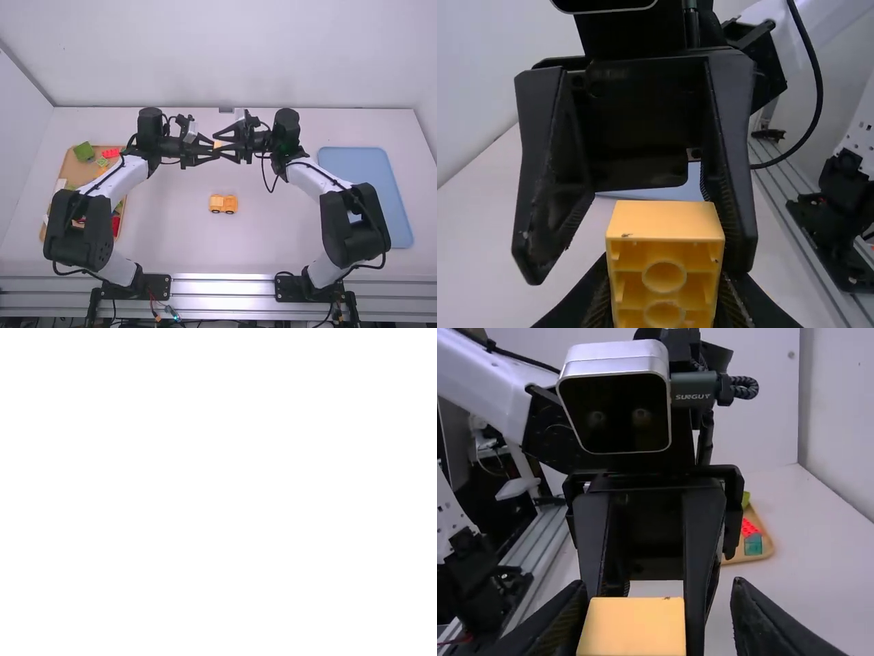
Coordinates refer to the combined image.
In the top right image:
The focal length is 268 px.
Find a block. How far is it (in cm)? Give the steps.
Location: (665, 221)
Opposite edges: (607, 264), (721, 264)
Apparent size = 721 - 607 = 114 px
True size ≈ 3.1 cm
Depth = focal length * true size / apparent size = 268 * 3.1 / 114 = 7.3 cm
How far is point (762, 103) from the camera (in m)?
0.22
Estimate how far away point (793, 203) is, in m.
0.56
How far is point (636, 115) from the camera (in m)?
0.13
